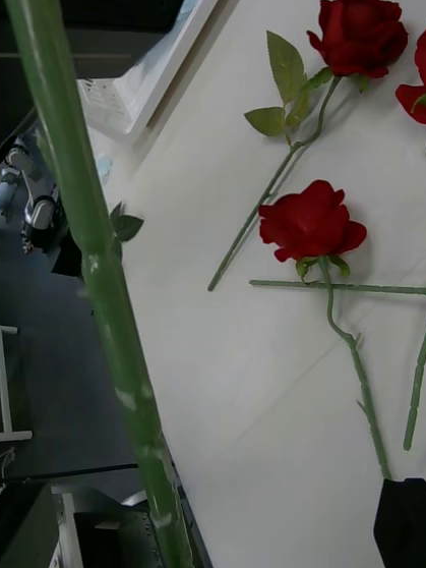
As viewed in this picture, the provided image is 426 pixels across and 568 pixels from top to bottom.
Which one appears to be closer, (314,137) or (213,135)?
(314,137)

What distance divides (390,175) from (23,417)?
330.1cm

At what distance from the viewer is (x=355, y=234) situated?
1.172 feet

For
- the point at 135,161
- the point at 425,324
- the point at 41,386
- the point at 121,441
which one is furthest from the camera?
the point at 41,386

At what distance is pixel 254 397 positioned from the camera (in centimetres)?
42.6

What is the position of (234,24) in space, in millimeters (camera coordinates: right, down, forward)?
(30, -368, 571)

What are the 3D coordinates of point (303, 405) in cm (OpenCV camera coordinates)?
(8.7, 11.6, 38.0)

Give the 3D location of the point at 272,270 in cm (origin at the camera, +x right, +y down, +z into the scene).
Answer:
(6.5, -1.5, 43.9)

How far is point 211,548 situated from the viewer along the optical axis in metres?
0.434

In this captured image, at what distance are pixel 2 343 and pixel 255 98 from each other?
363.7 centimetres

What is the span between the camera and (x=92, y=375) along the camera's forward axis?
2.308m

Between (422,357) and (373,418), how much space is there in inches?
2.70

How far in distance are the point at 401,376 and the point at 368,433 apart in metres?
0.056

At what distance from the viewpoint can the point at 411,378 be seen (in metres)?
0.314

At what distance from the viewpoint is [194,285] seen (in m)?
0.536

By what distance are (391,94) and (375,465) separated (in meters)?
0.328

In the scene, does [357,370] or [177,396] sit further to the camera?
[177,396]

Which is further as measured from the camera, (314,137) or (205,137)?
(205,137)

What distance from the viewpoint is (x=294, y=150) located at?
0.443 metres

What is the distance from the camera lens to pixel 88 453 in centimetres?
218.3

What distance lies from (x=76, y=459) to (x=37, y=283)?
158.3 cm

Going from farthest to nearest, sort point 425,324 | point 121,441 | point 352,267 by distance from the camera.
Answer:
point 121,441, point 352,267, point 425,324

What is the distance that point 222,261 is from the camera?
503 millimetres
